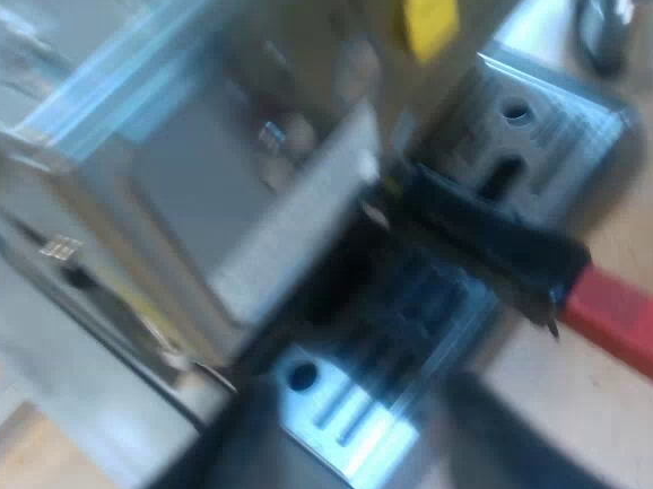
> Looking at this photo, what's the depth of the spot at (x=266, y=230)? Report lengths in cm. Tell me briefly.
18.7 cm.
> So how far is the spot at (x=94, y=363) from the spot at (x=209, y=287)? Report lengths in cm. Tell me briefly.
Roughly 26.6 cm in a straight line.
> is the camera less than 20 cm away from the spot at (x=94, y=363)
No
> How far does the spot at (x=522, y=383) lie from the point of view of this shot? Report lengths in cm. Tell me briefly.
41.6 cm from the camera.
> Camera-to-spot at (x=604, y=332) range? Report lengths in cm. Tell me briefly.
About 22.6 cm from the camera.
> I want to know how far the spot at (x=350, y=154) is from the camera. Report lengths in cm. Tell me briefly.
Approximately 20.2 cm.
